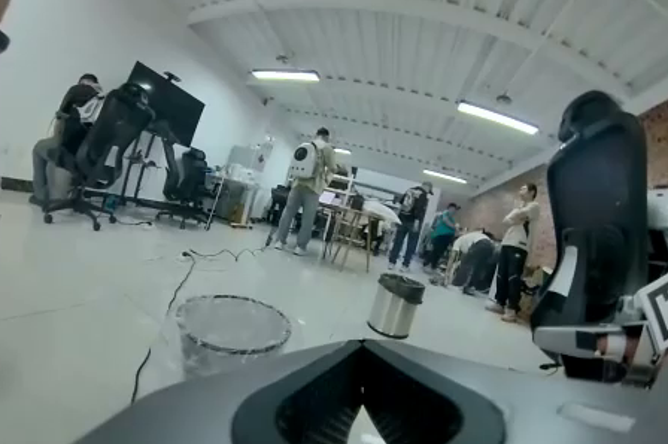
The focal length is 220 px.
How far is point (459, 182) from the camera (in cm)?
559.3
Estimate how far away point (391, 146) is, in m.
5.59
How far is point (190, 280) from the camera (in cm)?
102.1
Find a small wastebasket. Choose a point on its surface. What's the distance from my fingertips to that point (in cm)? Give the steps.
Where the fingertips would meet: at (381, 338), depth ~ 11.0 cm
Small wastebasket: at (398, 295), depth ~ 113.0 cm
Forward = object depth - fingertip depth = 113.0 - 11.0 = 102.0 cm
Right of the fingertips ~ 16.0 cm
Down from the fingertips ~ 25.7 cm
Total distance = sqrt(forward**2 + right**2 + down**2) = sqrt(102.0**2 + 16.0**2 + 25.7**2) = 106.4 cm
